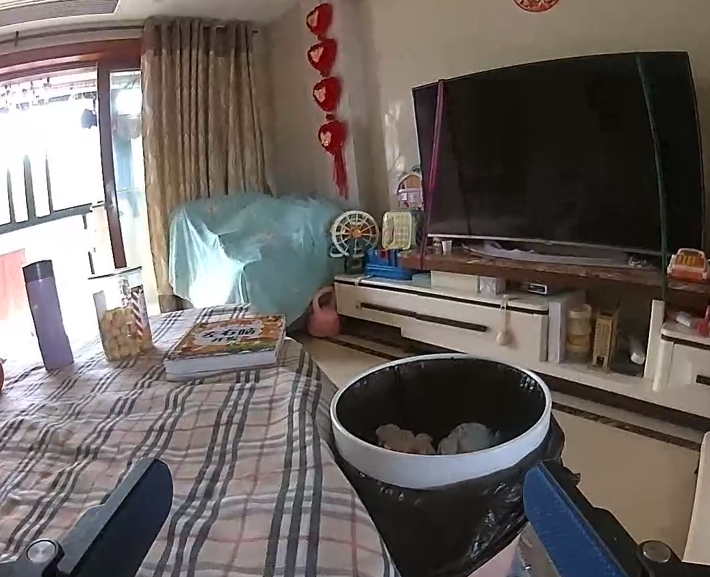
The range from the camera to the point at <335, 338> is 2136 mm.
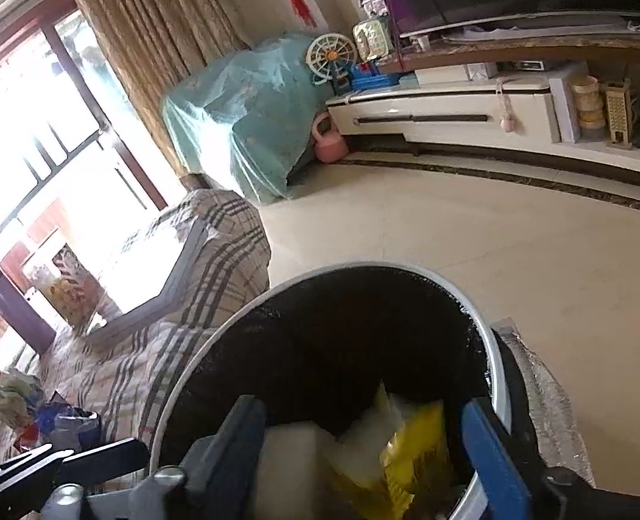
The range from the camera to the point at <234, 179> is 1925 mm.
